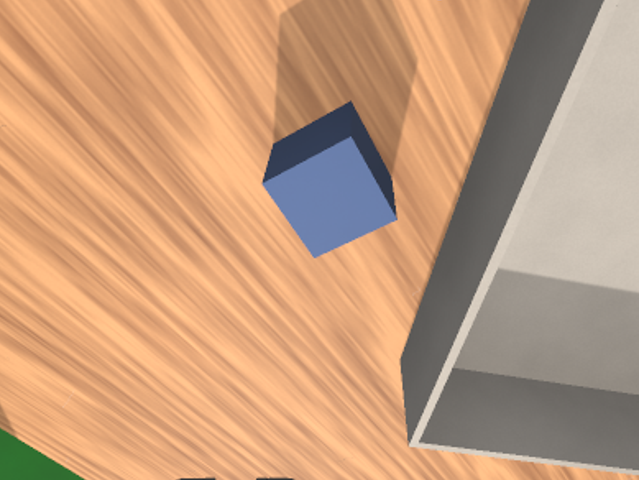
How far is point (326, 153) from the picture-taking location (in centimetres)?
14.0

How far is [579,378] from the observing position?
209 millimetres

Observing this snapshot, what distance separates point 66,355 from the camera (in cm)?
21.9

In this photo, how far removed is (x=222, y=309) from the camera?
203 mm

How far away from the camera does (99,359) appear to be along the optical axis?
21.9cm

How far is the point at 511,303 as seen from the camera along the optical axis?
191 mm

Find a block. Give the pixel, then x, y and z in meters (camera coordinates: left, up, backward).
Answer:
[330, 181], at (-0.003, 0.014, -0.143)

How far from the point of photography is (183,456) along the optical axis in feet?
0.83

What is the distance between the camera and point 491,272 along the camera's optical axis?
137 mm

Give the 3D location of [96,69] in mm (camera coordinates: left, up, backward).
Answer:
(61, 45, -159)

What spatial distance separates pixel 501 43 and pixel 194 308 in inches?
5.30

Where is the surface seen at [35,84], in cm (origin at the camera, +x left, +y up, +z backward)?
(7.9, 4.2, -16.3)
